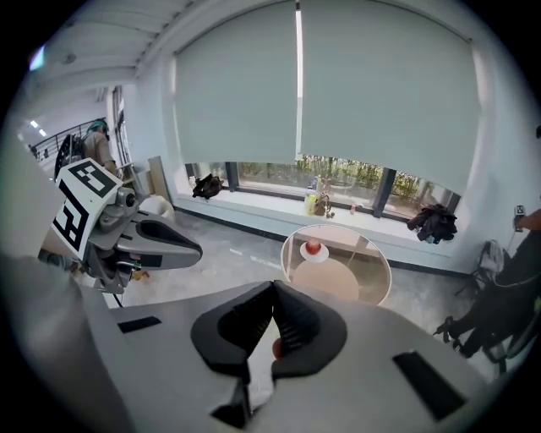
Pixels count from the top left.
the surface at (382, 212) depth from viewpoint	1101 mm
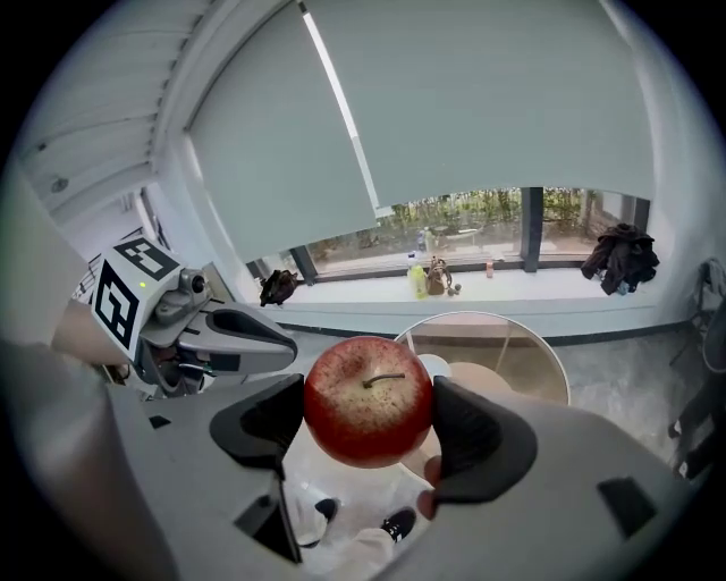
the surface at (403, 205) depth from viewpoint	1075 mm
